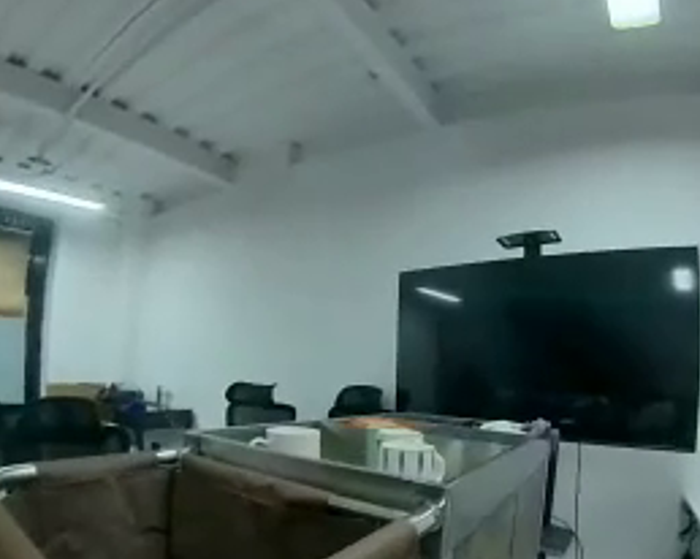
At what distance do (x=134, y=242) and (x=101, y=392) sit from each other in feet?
4.889

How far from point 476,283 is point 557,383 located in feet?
1.700

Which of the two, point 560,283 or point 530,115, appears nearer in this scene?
point 560,283

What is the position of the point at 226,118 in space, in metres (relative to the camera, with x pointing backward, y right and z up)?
(-2.859, -0.838, 1.112)

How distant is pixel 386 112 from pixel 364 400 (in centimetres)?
181.7

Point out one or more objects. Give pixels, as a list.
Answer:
- cart (484, 487)

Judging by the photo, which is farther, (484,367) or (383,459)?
(484,367)

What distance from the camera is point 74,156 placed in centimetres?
318.9

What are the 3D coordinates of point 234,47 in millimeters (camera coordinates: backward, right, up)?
(-2215, -630, 1266)

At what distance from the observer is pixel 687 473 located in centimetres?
125.8

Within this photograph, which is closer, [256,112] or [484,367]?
[484,367]

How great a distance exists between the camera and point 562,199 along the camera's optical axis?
1.924 m

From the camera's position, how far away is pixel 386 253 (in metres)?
2.425

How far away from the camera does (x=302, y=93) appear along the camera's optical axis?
2.591 metres

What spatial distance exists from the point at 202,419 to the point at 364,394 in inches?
61.78

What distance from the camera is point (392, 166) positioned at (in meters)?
2.562

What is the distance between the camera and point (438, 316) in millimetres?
1687

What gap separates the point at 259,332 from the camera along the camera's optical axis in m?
2.861
